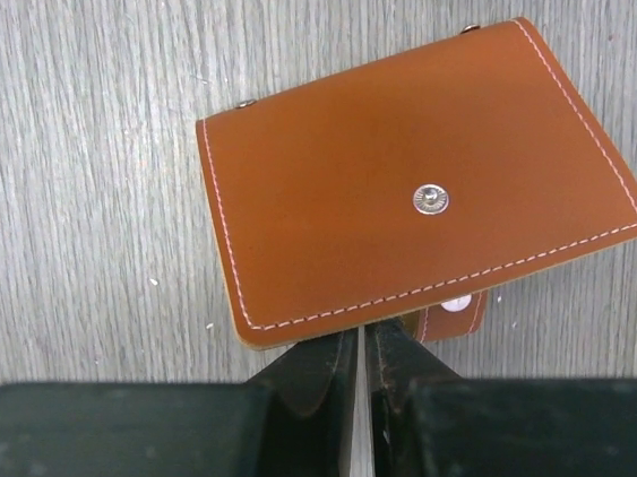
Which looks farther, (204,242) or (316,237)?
(204,242)

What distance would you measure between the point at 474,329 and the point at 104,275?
12.3 cm

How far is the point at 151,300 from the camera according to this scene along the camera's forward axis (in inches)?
6.64

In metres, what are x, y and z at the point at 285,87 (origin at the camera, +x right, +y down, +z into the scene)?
(-0.010, -0.048, 0.158)

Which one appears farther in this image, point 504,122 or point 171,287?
point 171,287

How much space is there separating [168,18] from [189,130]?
0.110 ft

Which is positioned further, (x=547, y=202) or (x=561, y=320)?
(x=561, y=320)

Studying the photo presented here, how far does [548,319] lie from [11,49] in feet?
0.643

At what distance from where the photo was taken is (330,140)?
0.416 ft

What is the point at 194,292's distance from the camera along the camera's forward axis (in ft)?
0.553

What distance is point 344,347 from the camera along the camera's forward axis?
0.336 feet

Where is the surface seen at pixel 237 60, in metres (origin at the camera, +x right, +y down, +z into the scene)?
(-0.025, -0.055, 0.156)

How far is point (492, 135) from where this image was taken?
4.76 inches

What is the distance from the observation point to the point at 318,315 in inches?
4.01

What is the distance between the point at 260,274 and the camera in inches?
4.22

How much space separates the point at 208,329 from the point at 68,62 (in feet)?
0.307

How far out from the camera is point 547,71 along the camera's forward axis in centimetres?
12.9

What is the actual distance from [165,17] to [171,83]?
1.9cm

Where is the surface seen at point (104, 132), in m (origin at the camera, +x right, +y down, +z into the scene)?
(-0.066, -0.033, 0.160)

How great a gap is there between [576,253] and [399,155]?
0.157 feet

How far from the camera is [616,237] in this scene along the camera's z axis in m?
0.105
